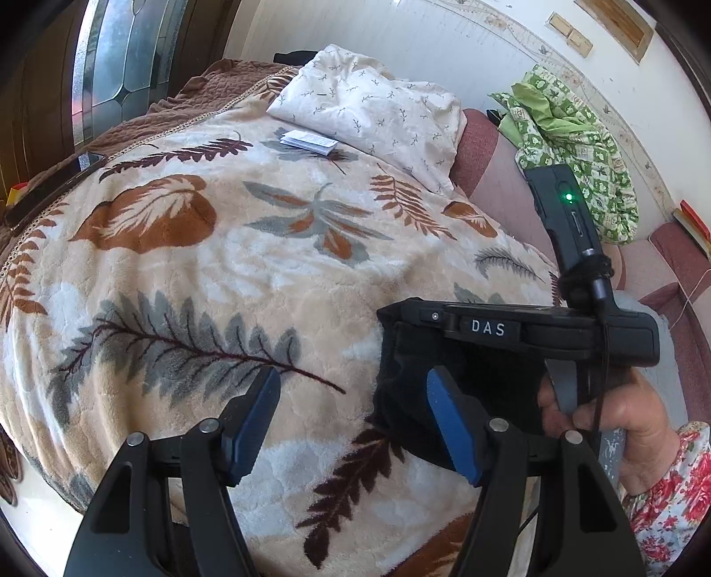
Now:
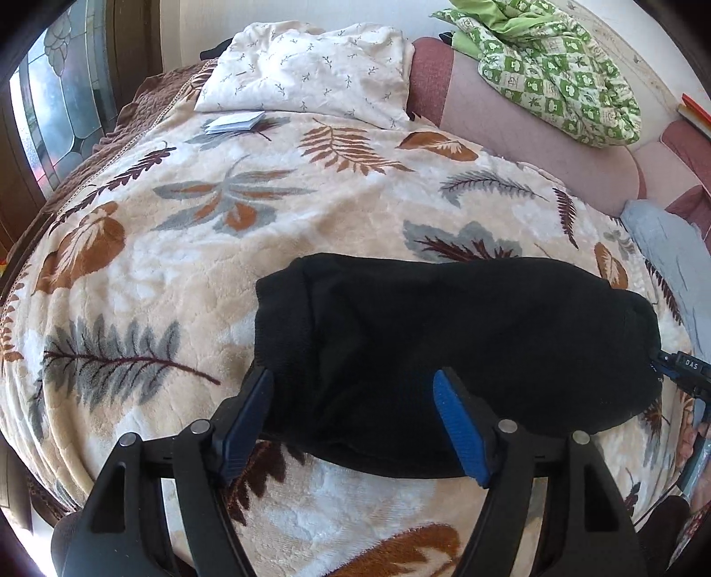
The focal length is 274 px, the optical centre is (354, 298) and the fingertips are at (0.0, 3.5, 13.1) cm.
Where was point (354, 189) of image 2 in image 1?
[421, 246]
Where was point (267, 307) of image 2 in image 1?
[388, 336]
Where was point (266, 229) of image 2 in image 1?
[370, 266]
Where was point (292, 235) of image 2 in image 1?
[390, 278]
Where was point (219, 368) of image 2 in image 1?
[345, 379]
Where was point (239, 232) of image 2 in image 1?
[346, 261]
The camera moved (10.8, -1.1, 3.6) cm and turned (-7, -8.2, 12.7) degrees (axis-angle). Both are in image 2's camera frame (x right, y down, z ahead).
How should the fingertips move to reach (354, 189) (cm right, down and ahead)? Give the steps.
Same point in image 1: (421, 246)
Lens distortion: small
Corrected for the turn = (421, 246) rotated by (7, 8.2, -12.7) degrees = (449, 188)
Parallax in x = 449 - 354 = 95 px
Pixels from centre = 449 - 354 = 95 px
Depth = (focal length × move right - pixels from centre × move ahead) / parallax = (274 × 10.8 - 95 × 3.6) / 95 = (2959.2 - 342) / 95 = 2617.2 / 95 = 27.5 cm
Right of the camera ≈ 0.0 cm
Down from the camera ≈ -11.7 cm
From the fingertips = (right, down, depth) - fingertips = (0.0, -11.7, 27.5) - (0.0, 3.5, 13.1) = (0.0, -15.2, 14.4) cm
Between the fingers? no
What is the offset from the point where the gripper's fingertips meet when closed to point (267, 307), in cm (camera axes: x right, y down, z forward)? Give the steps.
Same point in image 1: (388, 336)
Lens distortion: small
Corrected for the turn = (388, 336) rotated by (7, 8.2, -12.7) degrees = (432, 290)
Parallax in x = 432 - 267 = 165 px
Pixels from centre = 432 - 354 = 78 px
Depth = (focal length × move right - pixels from centre × move ahead) / parallax = (274 × 10.8 - 78 × 3.6) / 165 = (2959.2 - 280.8) / 165 = 2678.4 / 165 = 16.2 cm
Right of the camera ≈ -5.3 cm
Down from the camera ≈ 0.5 cm
From the fingertips = (right, down, depth) - fingertips = (-5.3, 0.5, 16.2) - (0.0, 3.5, 13.1) = (-5.3, -3.0, 3.1) cm
Between the fingers? no
